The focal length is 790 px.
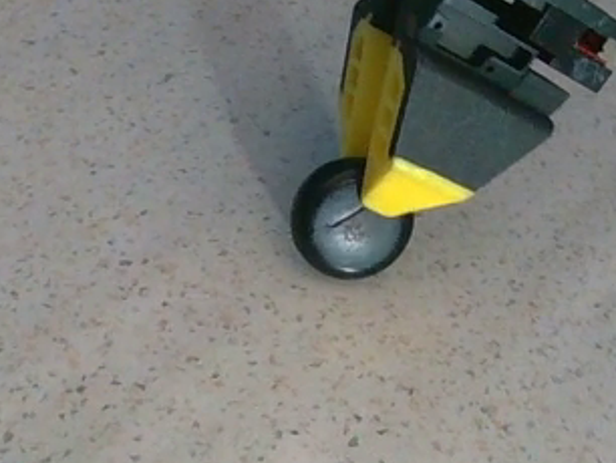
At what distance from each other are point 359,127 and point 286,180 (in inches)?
2.28

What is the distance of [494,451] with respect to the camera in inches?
11.22

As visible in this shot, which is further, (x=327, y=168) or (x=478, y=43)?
(x=327, y=168)

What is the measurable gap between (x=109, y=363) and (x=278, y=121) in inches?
6.11

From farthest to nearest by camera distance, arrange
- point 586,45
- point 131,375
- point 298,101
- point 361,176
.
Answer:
point 298,101, point 361,176, point 131,375, point 586,45

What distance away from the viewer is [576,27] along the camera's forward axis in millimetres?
246

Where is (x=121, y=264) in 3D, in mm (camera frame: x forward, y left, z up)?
(311, 75, -13)

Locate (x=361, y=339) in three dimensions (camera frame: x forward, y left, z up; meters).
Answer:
(0.308, -0.020, -0.042)

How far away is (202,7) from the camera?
1.433ft

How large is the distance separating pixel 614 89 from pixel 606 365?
18.9 cm

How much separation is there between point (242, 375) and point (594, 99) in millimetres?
264

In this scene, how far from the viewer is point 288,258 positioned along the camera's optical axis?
328 millimetres

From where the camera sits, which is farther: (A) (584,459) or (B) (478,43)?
(A) (584,459)

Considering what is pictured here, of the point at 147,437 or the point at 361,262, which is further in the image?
the point at 361,262

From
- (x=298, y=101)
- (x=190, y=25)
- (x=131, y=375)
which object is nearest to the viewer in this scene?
(x=131, y=375)

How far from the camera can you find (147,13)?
42.6cm

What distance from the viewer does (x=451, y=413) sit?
29.2cm

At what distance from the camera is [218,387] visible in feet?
0.93

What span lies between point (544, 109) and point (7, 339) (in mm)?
208

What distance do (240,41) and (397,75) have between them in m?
0.17

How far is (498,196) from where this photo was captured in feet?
1.23

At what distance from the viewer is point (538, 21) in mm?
248

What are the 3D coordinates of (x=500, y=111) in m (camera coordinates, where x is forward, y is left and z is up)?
(0.265, -0.063, 0.040)
